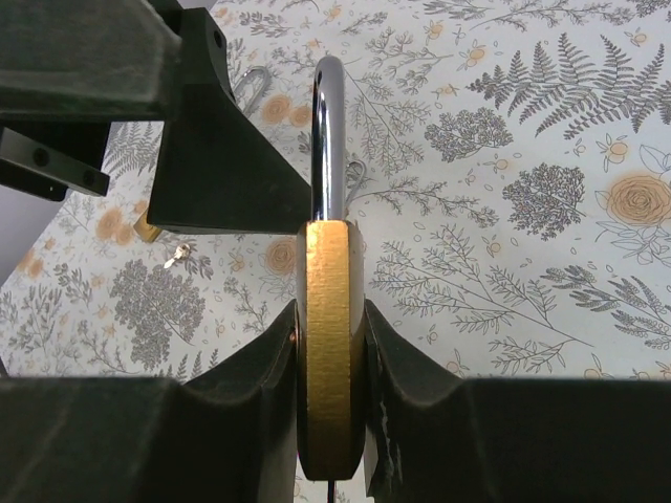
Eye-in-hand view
Given the spot at pixel (17,343) and the spot at pixel (539,118), return the one farther from the camera. the spot at pixel (17,343)
Depth comparison between the spot at pixel (326,246) and the spot at pixel (284,341): which is farther? the spot at pixel (284,341)
Is the spot at pixel (56,325) further back in the scene than the spot at pixel (58,177)? yep
From where this photo was taken, how far away is the spot at pixel (290,315) in centimetres? Round it. Say it as you would aloud. twelve centimetres
what is distance between the spot at pixel (539,118) and the spot at pixel (284,341)
Answer in centimetres. Round it. Say it as you would aloud. thirty-two centimetres
How far apart are the spot at pixel (17,343) and the spot at pixel (290,315) in real space, point to point in centimetres? Round it. Say it as you would aloud. fifty-eight centimetres
